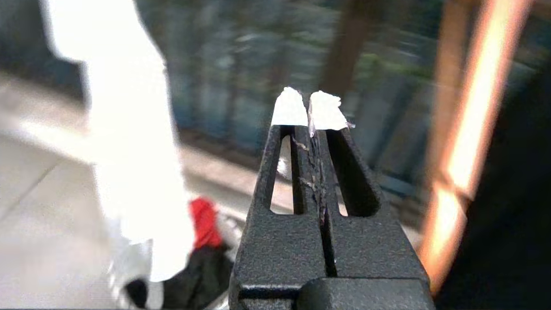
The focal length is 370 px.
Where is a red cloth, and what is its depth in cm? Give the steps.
Location: (201, 206)
Edge pixels: (203, 198), (208, 245)
Size in pixels = √((208 - 203)² + (245 - 198)²) = 47 px
Physical size ≈ 13.7 cm
Depth = focal length · physical size / size in pixels = 370 · 13.7 / 47 = 107.9 cm
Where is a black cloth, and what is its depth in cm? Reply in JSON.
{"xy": [198, 284], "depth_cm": 94.3}
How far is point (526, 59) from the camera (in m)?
0.787
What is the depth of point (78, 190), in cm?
143.1
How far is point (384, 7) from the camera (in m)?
0.830
